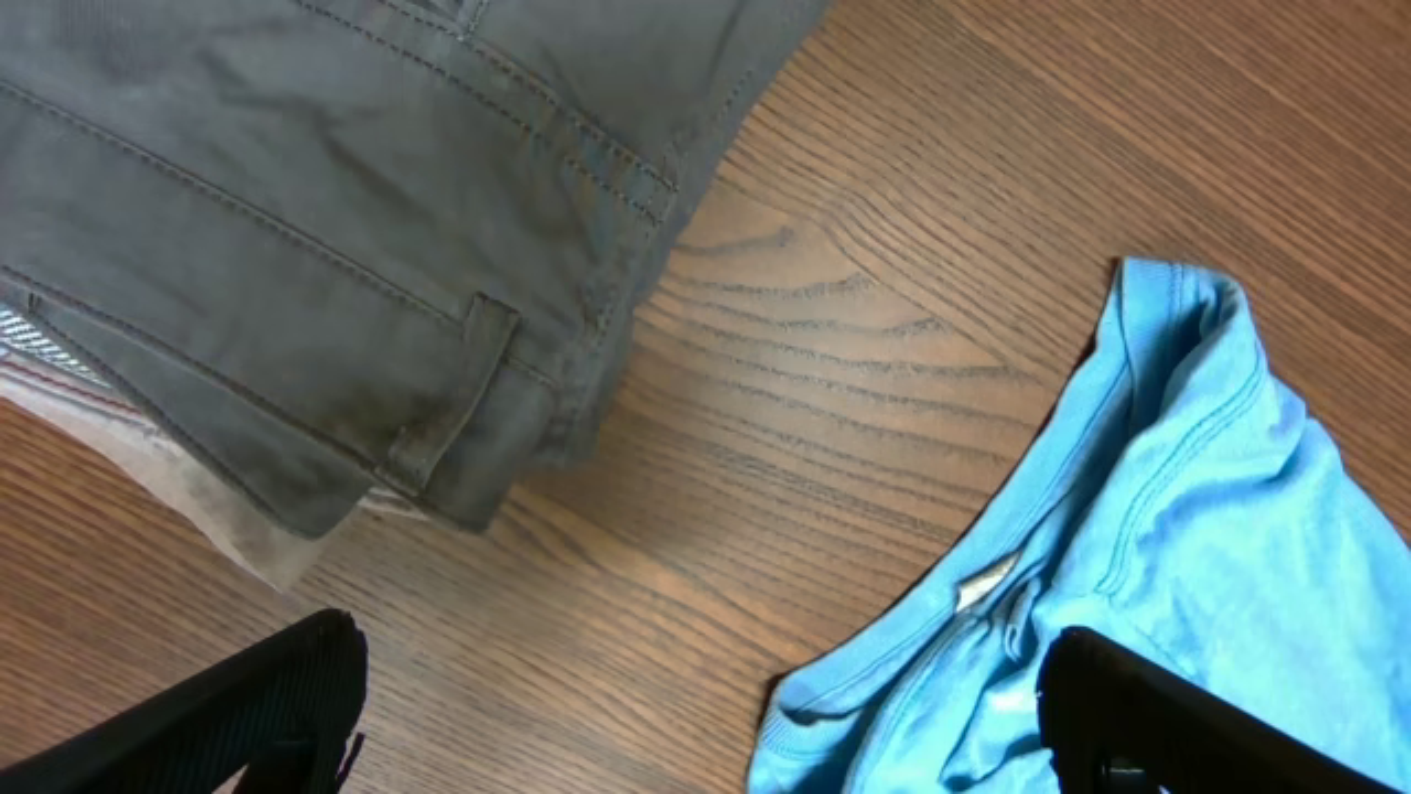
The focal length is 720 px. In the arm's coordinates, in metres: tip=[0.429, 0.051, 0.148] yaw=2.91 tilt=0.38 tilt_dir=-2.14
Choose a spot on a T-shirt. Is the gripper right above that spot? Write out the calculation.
T-shirt: at (1182, 530)
Going straight down, the gripper lands at: (647, 451)
Gap right in the picture ≈ 0.191 m
Gap up in the picture ≈ -0.028 m
Picture right, in the arm's axes = (cos(yaw), sin(yaw)) = (cos(2.91), sin(2.91)) = (-0.973, 0.230)
Picture up, in the arm's axes = (-sin(yaw), cos(yaw)) = (-0.230, -0.973)
Move = gap right * picture right + gap up * picture up = 0.191 * (-0.973, 0.230) + (-0.028) * (-0.230, -0.973) = (-0.179, 0.071) m
New position = tip + move = (0.429, 0.051) + (-0.179, 0.071) = (0.250, 0.122) m
Distance to move = sqrt((-0.179)^2 + 0.071^2) = 0.193 m
Lined up (within 0.02 m)? 0.193 >= 0.02, so no
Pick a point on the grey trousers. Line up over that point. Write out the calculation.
Grey trousers: at (349, 197)
Going straight down, the gripper lands at: (647, 451)
Gap right in the picture ≈ -0.068 m
Gap up in the picture ≈ 0.070 m
Picture right, in the arm's axes = (cos(yaw), sin(yaw)) = (cos(2.91), sin(2.91)) = (-0.973, 0.230)
Picture up, in the arm's axes = (-sin(yaw), cos(yaw)) = (-0.230, -0.973)
Move = gap right * picture right + gap up * picture up = -0.068 * (-0.973, 0.230) + 0.070 * (-0.230, -0.973) = (0.050, -0.084) m
New position = tip + move = (0.429, 0.051) + (0.050, -0.084) = (0.479, -0.033) m
Distance to move = sqrt(0.050^2 + (-0.084)^2) = 0.098 m
Lined up before the move (within 0.02 m)? 0.098 >= 0.02, so no
